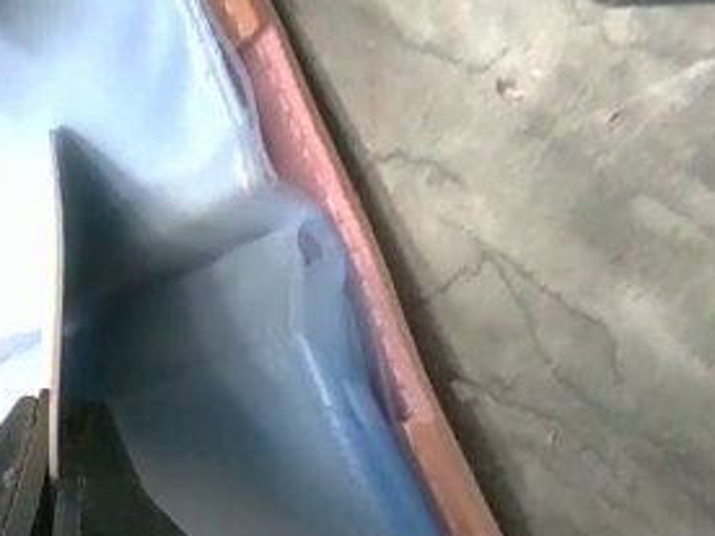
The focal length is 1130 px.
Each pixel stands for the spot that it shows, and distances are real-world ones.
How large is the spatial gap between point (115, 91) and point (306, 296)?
35 mm

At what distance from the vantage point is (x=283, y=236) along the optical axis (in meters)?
0.13

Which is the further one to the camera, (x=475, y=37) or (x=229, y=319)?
(x=229, y=319)

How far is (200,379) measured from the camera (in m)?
0.14

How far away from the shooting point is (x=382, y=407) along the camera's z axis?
0.12 m

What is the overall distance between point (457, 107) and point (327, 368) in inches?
1.37

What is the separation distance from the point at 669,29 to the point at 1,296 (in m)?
0.12

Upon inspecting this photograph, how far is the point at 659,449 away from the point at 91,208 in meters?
0.08

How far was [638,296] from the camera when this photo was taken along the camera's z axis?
0.339 ft

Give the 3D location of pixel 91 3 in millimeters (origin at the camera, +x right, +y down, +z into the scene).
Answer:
(-32, -32, 131)

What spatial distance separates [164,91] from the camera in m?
0.13

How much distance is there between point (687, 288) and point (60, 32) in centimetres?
7.9

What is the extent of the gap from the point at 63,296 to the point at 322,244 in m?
0.05

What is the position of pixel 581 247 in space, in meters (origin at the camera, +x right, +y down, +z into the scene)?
(0.019, -0.002, 0.105)

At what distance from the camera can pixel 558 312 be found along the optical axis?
0.358ft

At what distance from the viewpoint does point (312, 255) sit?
0.12 meters

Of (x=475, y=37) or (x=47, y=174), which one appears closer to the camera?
(x=475, y=37)

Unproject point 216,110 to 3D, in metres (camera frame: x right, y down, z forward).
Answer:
(-0.016, -0.018, 0.125)

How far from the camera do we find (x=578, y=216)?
0.10 metres

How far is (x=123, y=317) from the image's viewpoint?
154 mm
